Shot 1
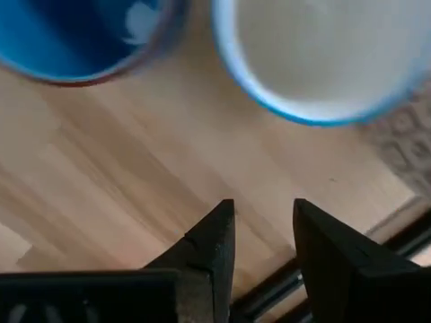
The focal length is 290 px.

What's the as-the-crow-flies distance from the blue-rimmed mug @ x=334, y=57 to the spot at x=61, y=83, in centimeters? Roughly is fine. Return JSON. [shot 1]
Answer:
{"answer_cm": 10}
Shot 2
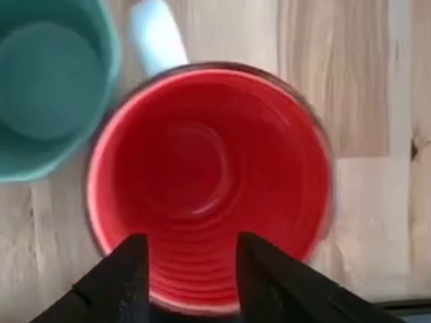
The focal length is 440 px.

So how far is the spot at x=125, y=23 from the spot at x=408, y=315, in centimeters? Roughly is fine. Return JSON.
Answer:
{"answer_cm": 23}
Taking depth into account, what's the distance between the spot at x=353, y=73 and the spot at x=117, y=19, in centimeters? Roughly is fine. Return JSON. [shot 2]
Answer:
{"answer_cm": 14}
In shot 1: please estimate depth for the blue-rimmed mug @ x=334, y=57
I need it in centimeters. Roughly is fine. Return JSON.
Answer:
{"answer_cm": 11}
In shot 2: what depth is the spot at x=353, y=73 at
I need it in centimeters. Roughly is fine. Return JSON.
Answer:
{"answer_cm": 27}
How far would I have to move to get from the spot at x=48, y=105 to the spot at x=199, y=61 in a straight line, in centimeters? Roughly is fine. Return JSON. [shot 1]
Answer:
{"answer_cm": 15}
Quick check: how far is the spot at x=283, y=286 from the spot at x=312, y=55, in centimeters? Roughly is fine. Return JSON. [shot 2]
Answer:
{"answer_cm": 20}
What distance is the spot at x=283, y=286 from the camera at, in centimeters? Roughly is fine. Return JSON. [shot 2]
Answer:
{"answer_cm": 8}
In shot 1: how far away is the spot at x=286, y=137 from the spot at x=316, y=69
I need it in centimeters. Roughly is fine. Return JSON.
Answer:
{"answer_cm": 11}
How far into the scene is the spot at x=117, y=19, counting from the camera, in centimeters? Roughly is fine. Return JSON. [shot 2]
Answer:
{"answer_cm": 24}
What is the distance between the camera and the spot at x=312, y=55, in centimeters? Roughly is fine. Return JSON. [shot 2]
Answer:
{"answer_cm": 26}
